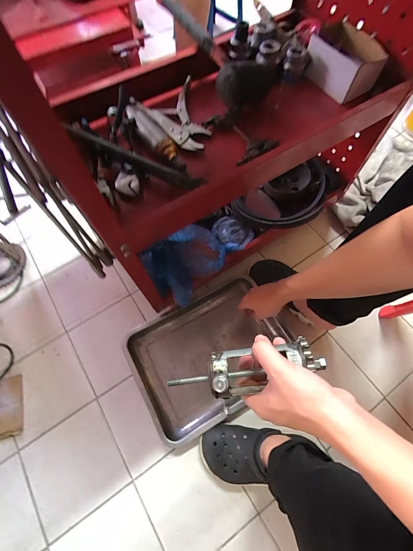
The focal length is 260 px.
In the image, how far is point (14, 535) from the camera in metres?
0.534

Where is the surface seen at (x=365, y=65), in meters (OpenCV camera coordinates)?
(0.293, -0.388, 0.479)

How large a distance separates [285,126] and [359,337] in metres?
0.561

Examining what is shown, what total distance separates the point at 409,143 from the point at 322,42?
2.292 feet

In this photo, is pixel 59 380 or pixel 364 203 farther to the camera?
pixel 364 203

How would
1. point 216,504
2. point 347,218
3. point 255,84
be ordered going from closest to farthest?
point 255,84 → point 216,504 → point 347,218

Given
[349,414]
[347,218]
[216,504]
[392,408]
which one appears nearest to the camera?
[349,414]

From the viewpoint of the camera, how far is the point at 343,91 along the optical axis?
0.528 m

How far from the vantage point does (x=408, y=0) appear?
44.7 cm

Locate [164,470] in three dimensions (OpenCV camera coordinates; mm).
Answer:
(-93, 436, 581)

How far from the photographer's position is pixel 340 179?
2.580 ft

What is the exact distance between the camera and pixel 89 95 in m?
0.490

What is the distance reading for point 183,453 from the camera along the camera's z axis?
597mm

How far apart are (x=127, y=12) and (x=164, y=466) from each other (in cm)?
118.6

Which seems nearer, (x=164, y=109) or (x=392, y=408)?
(x=164, y=109)

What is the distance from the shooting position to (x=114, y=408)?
0.638 m

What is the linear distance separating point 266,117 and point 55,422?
824mm

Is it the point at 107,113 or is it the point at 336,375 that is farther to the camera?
the point at 336,375

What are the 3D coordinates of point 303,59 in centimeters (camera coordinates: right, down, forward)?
(19.5, -43.6, 52.6)

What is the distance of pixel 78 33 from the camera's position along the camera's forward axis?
0.716m

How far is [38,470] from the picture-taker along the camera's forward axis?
57.6 centimetres

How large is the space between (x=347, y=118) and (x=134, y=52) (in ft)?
3.090

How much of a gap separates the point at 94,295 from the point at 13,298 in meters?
0.229
